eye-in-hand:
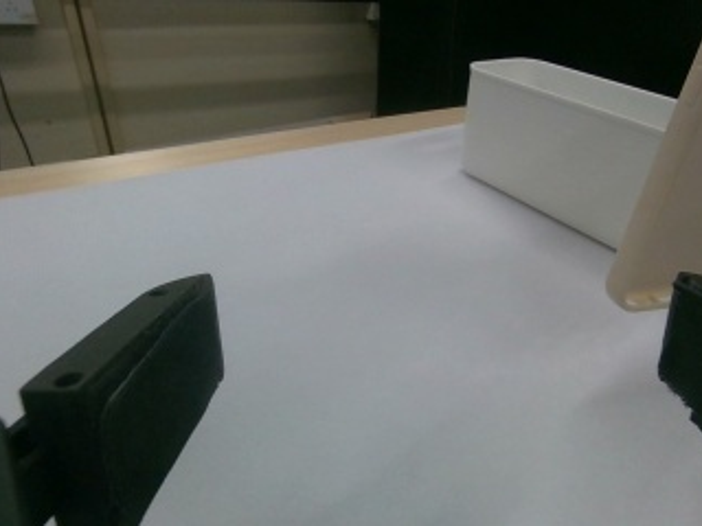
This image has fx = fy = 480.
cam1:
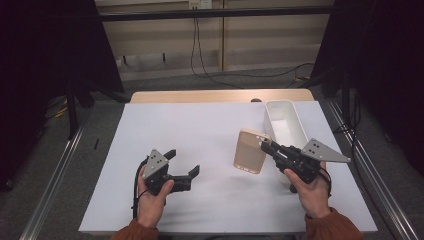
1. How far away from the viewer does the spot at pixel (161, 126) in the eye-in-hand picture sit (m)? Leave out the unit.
1.467
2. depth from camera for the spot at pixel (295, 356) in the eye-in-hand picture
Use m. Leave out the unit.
0.240
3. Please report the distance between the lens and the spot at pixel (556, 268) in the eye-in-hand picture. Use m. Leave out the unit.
0.317
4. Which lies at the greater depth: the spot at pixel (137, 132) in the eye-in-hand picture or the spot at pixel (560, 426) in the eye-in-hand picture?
spot at pixel (137, 132) in the eye-in-hand picture
